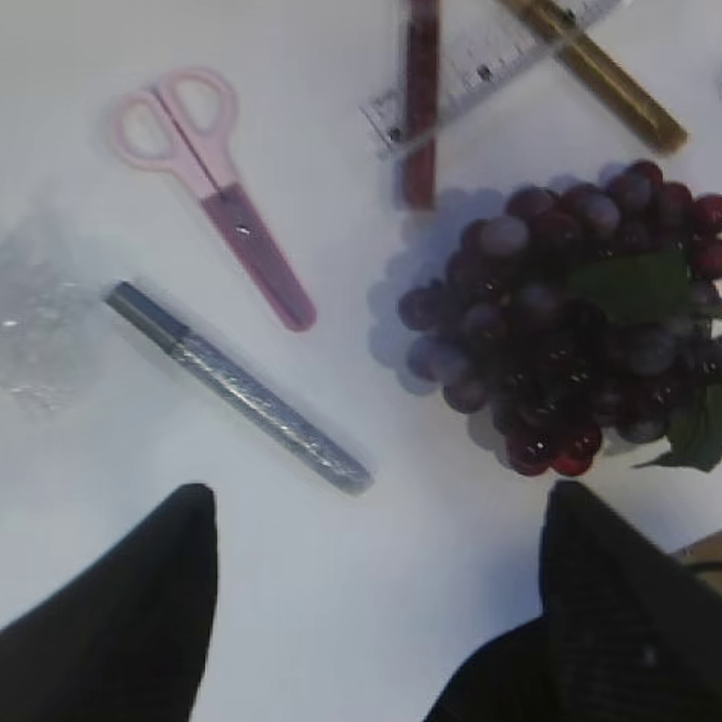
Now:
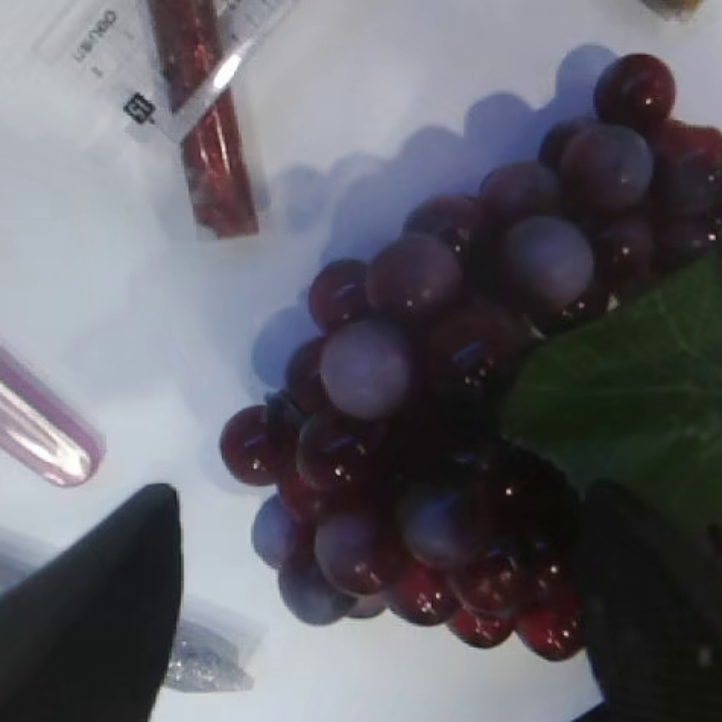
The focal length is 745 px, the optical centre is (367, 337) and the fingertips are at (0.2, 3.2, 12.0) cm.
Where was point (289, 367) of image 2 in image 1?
[447, 265]
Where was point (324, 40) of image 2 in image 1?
[482, 130]
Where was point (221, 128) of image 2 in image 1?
[428, 156]
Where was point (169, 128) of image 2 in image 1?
[406, 147]
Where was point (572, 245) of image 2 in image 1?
[612, 208]
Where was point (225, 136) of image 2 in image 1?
[429, 160]
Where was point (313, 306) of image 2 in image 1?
[462, 236]
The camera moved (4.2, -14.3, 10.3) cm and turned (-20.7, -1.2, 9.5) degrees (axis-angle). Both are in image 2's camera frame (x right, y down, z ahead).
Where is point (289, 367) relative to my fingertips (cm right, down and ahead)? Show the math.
In image 1: (447, 265)
Lens distortion: small
With the camera's turn undone = (447, 265) rotated by (20.7, 1.2, -9.5) degrees = (434, -45)
Shift in y = -45 − 367 = -412 px
Pixels from centre = -45 − 337 = -382 px
Depth = (focal length × move down − pixels from centre × move ahead) ÷ shift = (745 × (-14.3) − (-382) × 10.3) ÷ (-412) = (-10653.5 − (-3934.6)) ÷ (-412) = -6718.9 ÷ (-412) = 16.3 cm
Right of the camera = (x − centre x) × depth ÷ focal length = (289 − 367) × 16.3 ÷ 745 = -1.7 cm
Down from the camera = (y − centre y) × depth ÷ focal length = (367 − 337) × 16.3 ÷ 745 = 0.7 cm
Offset = (right, down, depth) − fingertips = (-1.7, 0.7, 16.3) − (0.2, 3.2, 12.0) = (-1.9, -2.5, 4.3) cm
Between the fingers? no
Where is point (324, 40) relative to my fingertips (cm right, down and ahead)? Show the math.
In image 1: (482, 130)
Lens distortion: small
With the camera's turn undone = (482, 130) rotated by (20.7, 1.2, -9.5) degrees = (454, -232)
Shift in y = -232 − 40 = -272 px
Pixels from centre = -232 − 337 = -569 px
Depth = (focal length × move down − pixels from centre × move ahead) ÷ shift = (745 × (-14.3) − (-569) × 10.3) ÷ (-272) = (-10653.5 − (-5860.7)) ÷ (-272) = -4792.8 ÷ (-272) = 17.6 cm
Right of the camera = (x − centre x) × depth ÷ focal length = (324 − 367) × 17.6 ÷ 745 = -1.0 cm
Down from the camera = (y − centre y) × depth ÷ focal length = (40 − 337) × 17.6 ÷ 745 = -7.0 cm
Offset = (right, down, depth) − fingertips = (-1.0, -7.0, 17.6) − (0.2, 3.2, 12.0) = (-1.2, -10.2, 5.6) cm
Between the fingers? no
